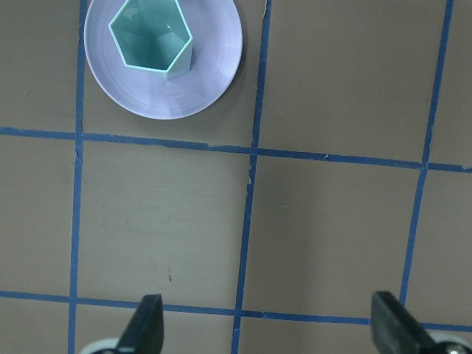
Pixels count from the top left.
Query: Distance from the end of the fingers to the plate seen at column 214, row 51, please. Report lengths in centimetres.
Result: ~37.3 cm
Query: The gripper must shift which way to line up with the cup, left or right?
Result: left
Query: Homework: in the wrist camera image, how far above or below the gripper axis is the cup in centimetres?
Result: 20.6 cm up
Query: The cup: how far in front of the fingers, along the direction the hand points in centimetres?
Result: ~30.5 cm
